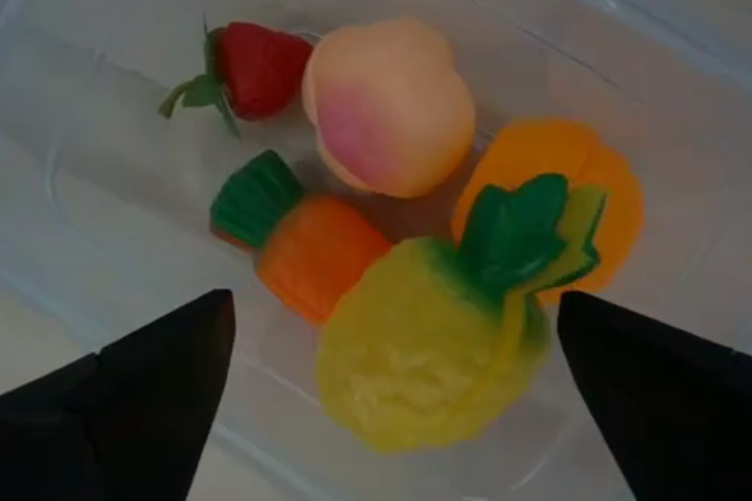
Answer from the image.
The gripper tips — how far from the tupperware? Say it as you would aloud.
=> nineteen centimetres
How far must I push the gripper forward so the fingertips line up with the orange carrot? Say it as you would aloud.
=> four centimetres
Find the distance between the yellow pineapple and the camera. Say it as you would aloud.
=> eleven centimetres
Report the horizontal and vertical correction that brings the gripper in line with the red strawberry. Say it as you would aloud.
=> left: four centimetres, then up: five centimetres
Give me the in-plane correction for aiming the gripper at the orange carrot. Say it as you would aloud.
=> left: two centimetres, then up: zero centimetres
